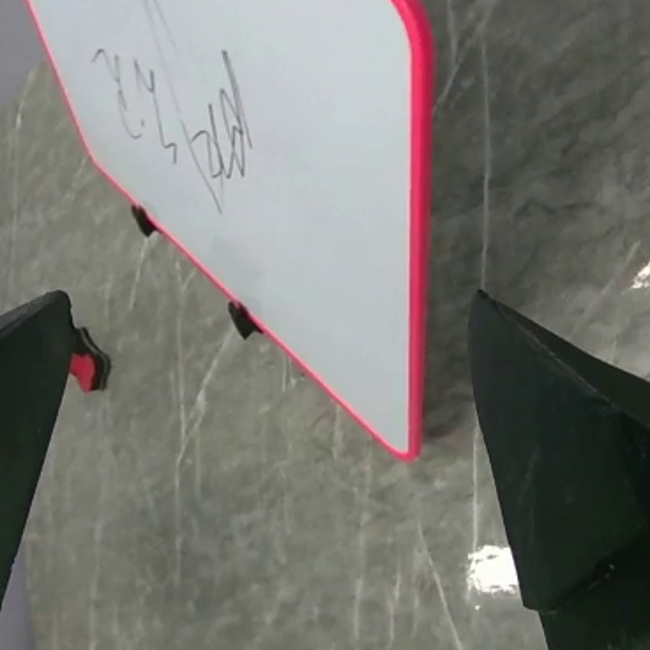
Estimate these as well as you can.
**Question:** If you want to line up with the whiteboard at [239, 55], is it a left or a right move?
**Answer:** Left.

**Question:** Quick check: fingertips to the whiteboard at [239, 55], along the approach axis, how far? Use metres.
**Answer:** 0.171 m.

